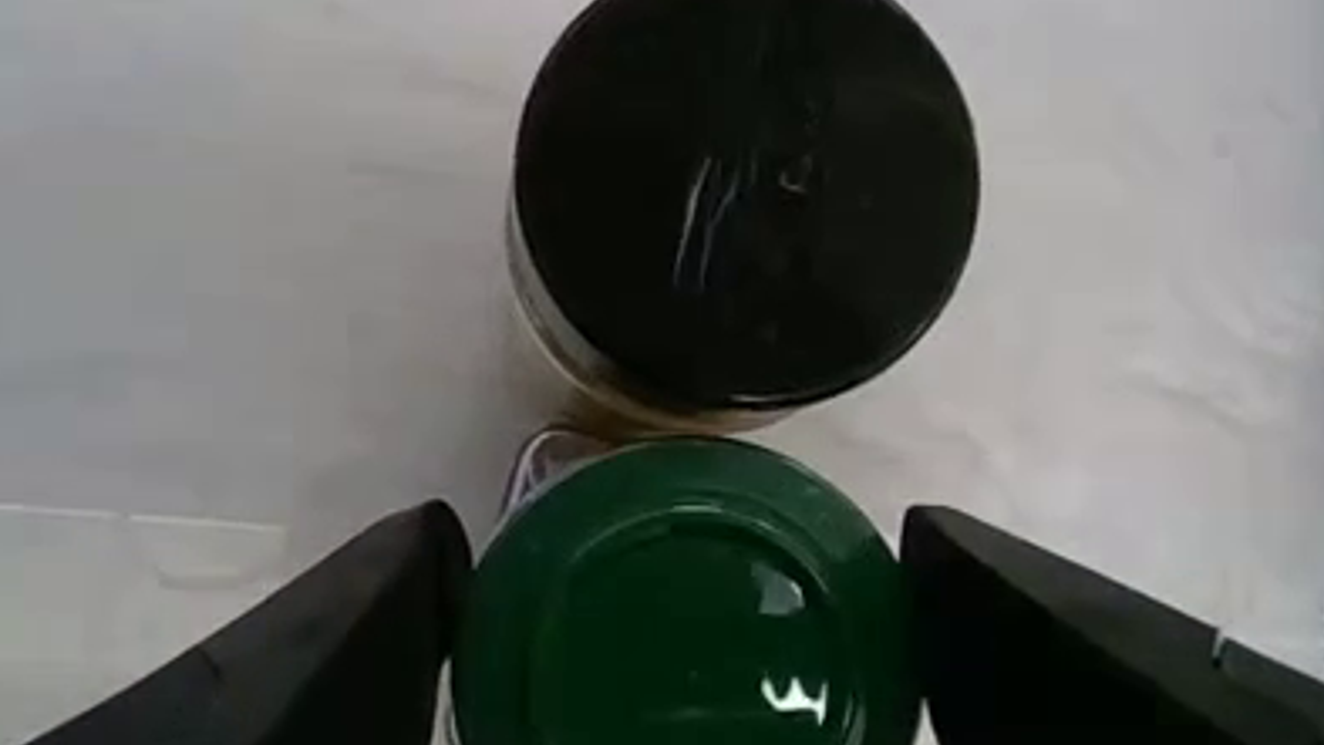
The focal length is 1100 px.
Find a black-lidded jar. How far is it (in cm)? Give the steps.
Position in the image: (742, 176)
Edges: (513, 183), (978, 183)
Size in the image = 978 - 513 = 465 px
Physical size ~ 4.2 cm
Depth = focal length * physical size / size in the image = 1100 * 4.2 / 465 = 9.9 cm
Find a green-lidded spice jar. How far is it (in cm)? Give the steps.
Position in the image: (682, 659)
Edges: (453, 679), (914, 679)
Size in the image = 914 - 453 = 461 px
Physical size ~ 4.2 cm
Depth = focal length * physical size / size in the image = 1100 * 4.2 / 461 = 10.0 cm
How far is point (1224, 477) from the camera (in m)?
0.216
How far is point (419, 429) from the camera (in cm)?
20.5
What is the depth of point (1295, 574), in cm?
21.6
